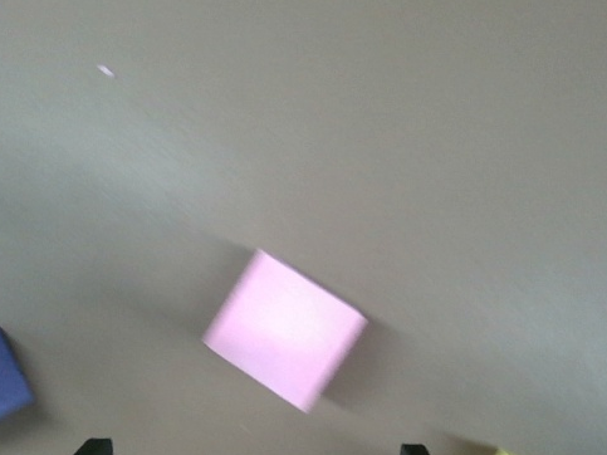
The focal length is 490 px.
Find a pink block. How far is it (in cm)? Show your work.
Location: (279, 326)
Opposite edges: (229, 296), (337, 365)
Size in the image = sqrt((337 - 229)**2 + (365 - 296)**2) = 128 px
Real size ~ 6.7 cm
Distance = focal length * real size / size in the image = 490 * 6.7 / 128 = 25.6 cm
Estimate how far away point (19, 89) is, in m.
0.329
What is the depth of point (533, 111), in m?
0.298
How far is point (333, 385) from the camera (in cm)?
31.3
